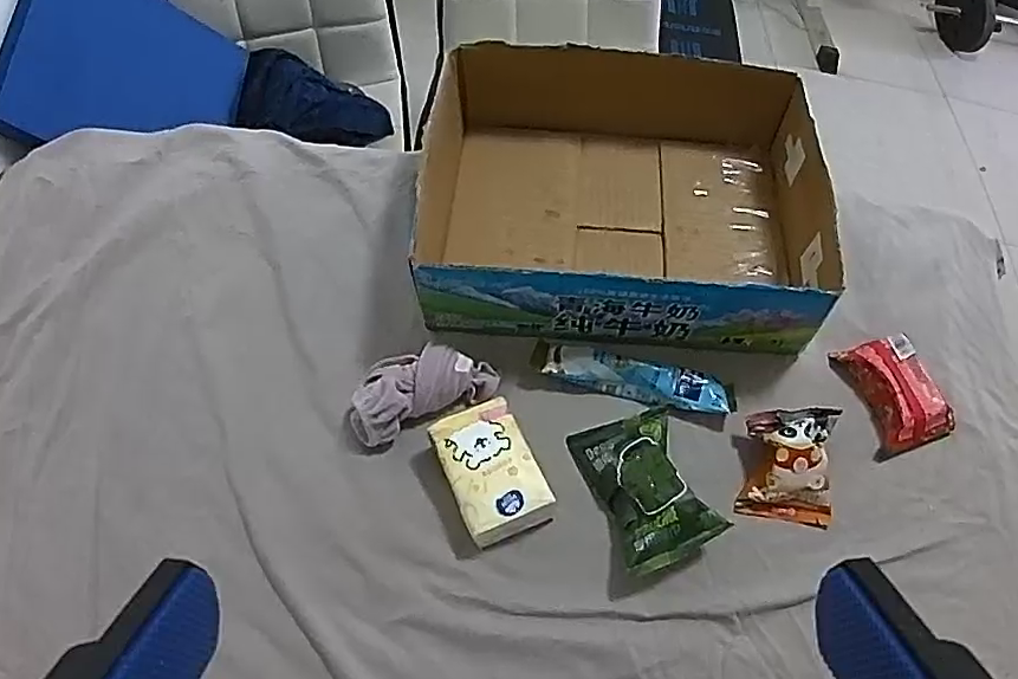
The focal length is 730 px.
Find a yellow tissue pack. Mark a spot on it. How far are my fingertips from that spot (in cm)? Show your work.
Where the fingertips would meet: at (517, 538), depth ~ 13.1 cm
Yellow tissue pack: at (493, 476), depth ~ 50.7 cm
Forward = object depth - fingertip depth = 50.7 - 13.1 = 37.6 cm
Right of the fingertips ~ -1.8 cm
Down from the fingertips ~ 5.5 cm
Total distance = sqrt(forward**2 + right**2 + down**2) = sqrt(37.6**2 + (-1.8)**2 + 5.5**2) = 38.0 cm
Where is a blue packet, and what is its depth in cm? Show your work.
Pixel: (629, 377)
Edges: (537, 357), (735, 406)
Size in the image = sqrt((735 - 537)**2 + (406 - 357)**2) = 204 px
Real size ~ 16.4 cm
Depth = focal length * real size / size in the image = 730 * 16.4 / 204 = 58.7 cm
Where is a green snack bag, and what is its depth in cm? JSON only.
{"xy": [643, 493], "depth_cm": 50.4}
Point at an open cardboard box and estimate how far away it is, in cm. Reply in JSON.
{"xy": [629, 186], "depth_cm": 67.5}
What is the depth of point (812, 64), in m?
1.857
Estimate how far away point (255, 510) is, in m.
0.518
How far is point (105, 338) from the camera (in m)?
0.581
